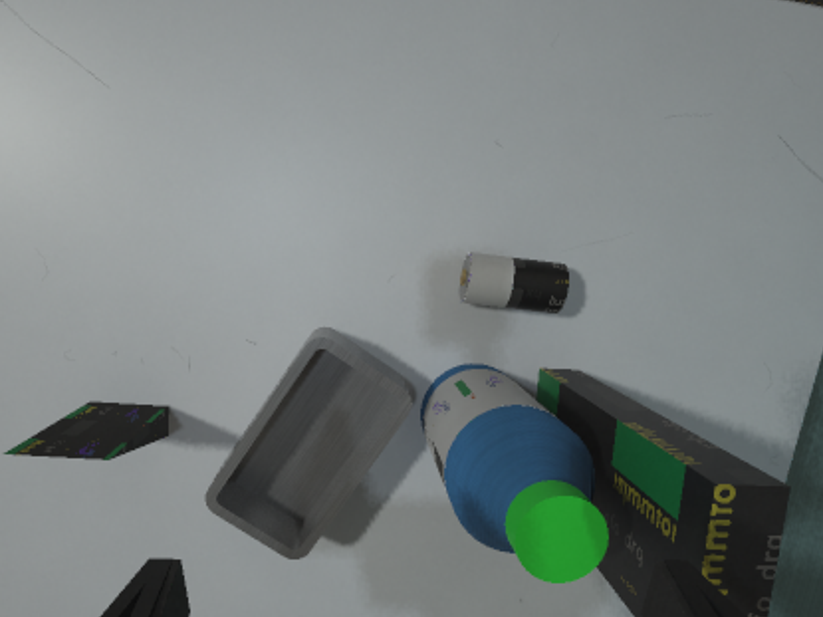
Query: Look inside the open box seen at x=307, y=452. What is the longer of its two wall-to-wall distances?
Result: 9.5 centimeters.
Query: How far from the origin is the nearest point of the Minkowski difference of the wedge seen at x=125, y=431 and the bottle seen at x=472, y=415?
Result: 13.8 centimeters.
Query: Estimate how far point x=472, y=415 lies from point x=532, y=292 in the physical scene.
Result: 8.6 centimeters.
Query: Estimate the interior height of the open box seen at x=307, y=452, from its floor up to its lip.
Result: 3.3 centimeters.
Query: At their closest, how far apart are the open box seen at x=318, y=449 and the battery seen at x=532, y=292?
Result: 5.0 centimeters.
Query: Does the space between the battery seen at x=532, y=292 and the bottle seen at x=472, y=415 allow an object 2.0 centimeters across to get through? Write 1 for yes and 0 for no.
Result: 1
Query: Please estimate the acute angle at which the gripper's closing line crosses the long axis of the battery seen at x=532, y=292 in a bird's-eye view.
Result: 7°.
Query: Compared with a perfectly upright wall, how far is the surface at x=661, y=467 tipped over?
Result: 0°.
